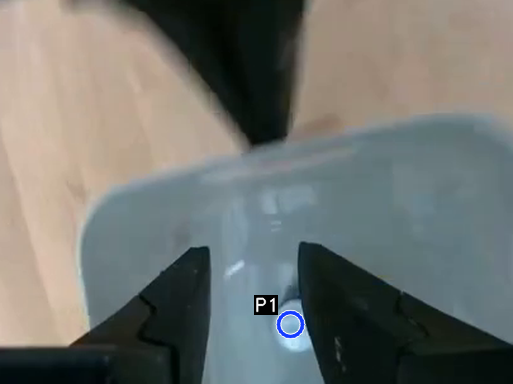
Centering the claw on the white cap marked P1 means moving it 2.6 cm right and 7.4 cm down.
